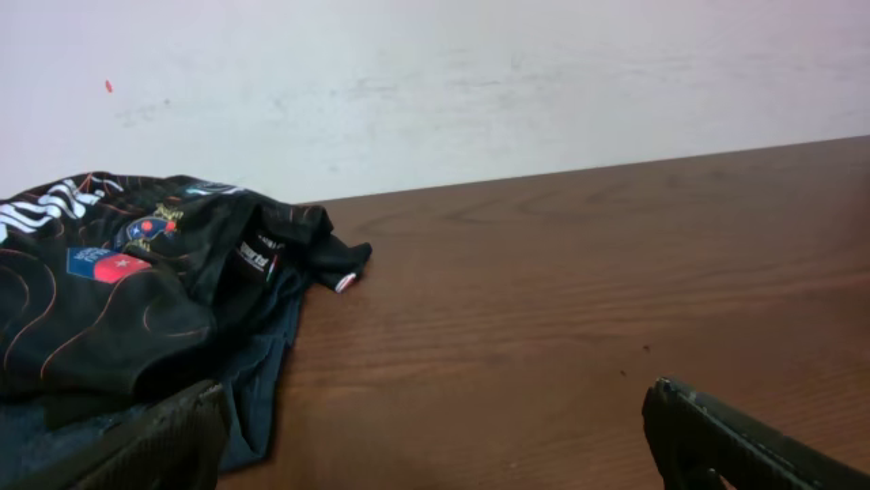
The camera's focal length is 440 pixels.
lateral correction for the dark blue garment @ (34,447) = 19.9 cm to the left.
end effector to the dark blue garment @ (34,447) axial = 7.9 cm.
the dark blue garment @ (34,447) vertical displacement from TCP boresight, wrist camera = 11.2 cm down.
